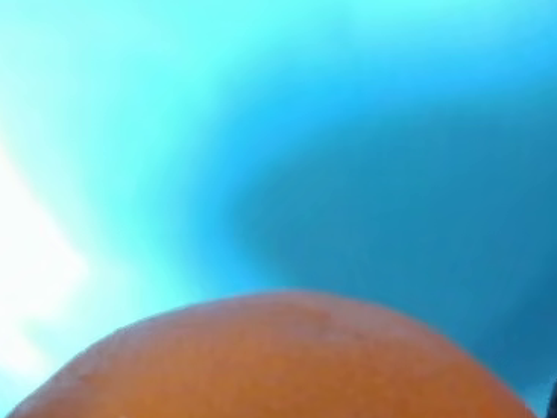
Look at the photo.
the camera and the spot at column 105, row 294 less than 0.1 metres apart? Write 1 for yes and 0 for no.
0
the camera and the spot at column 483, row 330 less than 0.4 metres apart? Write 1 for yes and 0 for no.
1
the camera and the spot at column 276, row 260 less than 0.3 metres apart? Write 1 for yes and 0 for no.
1
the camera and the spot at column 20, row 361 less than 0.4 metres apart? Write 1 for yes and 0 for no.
1
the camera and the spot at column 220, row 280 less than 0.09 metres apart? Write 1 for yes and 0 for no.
0
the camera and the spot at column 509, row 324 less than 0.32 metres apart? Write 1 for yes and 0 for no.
1
